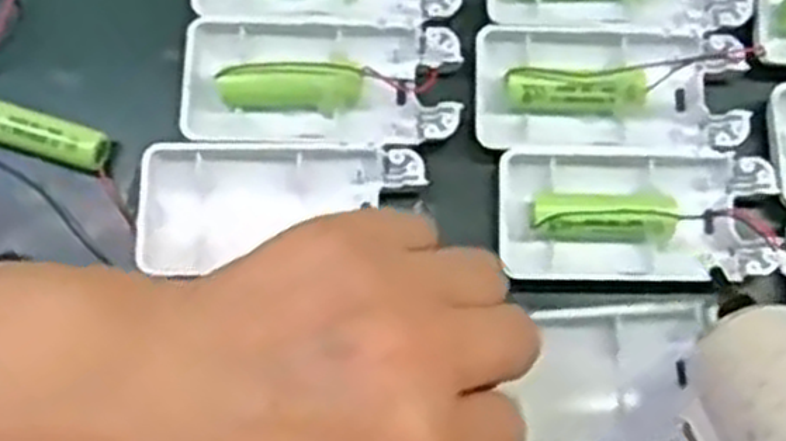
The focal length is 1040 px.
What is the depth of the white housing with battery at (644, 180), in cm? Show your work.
Edge pixels: (498, 246), (785, 251)
True span ≈ 10.0 cm
Span in the image = √((785 − 498)² + (251 − 246)²) = 287 px
Distance from the camera = focal length × true span ÷ span in the image = 1040 × 10.0 ÷ 287 = 36.2 cm
